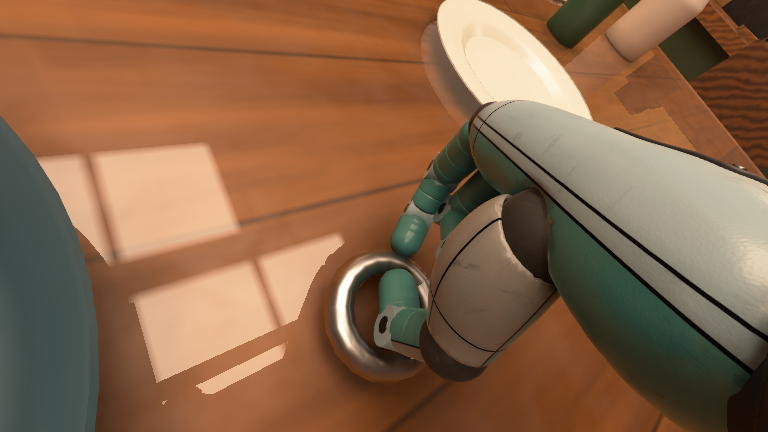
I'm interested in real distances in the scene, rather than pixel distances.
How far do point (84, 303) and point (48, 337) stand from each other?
0.066 ft

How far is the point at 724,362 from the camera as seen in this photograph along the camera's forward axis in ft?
0.153

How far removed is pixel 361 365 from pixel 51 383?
0.350 feet

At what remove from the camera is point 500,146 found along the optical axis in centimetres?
10.5

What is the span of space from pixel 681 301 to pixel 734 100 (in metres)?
1.876

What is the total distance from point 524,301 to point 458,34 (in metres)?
0.370

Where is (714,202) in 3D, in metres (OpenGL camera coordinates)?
(0.056, 0.002, -0.055)

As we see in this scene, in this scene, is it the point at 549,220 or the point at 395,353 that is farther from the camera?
the point at 395,353

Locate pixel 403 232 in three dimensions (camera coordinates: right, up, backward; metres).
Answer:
(0.011, -0.010, -0.189)

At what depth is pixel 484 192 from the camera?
0.164m

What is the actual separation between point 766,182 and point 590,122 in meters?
0.038

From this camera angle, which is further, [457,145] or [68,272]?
[457,145]

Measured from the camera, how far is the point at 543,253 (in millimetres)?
80

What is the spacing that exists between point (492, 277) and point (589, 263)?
0.086ft

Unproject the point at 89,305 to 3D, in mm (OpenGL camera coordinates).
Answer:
(-84, -26, -92)

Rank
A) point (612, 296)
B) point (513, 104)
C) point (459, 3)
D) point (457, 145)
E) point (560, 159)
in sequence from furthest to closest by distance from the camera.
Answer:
point (459, 3) → point (457, 145) → point (513, 104) → point (560, 159) → point (612, 296)

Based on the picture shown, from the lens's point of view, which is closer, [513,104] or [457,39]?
[513,104]

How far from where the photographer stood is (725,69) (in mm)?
1273

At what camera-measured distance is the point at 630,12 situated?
73.2 centimetres

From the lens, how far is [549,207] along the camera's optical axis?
0.078 m

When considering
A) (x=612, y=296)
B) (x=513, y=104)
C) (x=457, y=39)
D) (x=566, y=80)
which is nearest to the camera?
(x=612, y=296)

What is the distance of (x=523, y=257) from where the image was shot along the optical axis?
0.083 metres

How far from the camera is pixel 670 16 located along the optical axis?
2.233ft
